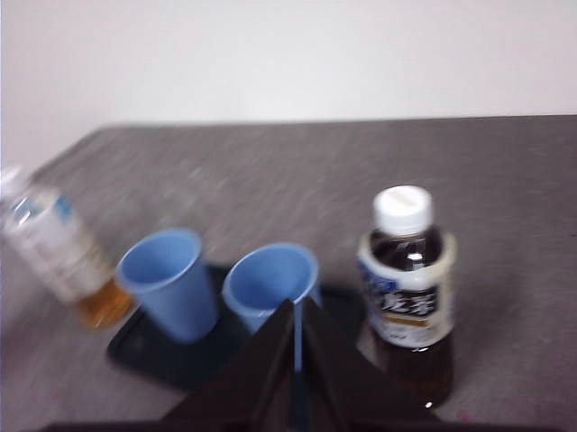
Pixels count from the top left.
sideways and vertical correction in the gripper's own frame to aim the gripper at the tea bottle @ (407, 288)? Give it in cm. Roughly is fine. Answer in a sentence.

The alignment correction needed for the tea bottle @ (407, 288) in the gripper's own frame is 7 cm right and 6 cm down.

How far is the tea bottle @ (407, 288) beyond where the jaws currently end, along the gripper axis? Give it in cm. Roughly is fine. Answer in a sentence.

Along the gripper's pointing direction, the tea bottle @ (407, 288) lies ahead of the fingertips by 11 cm.

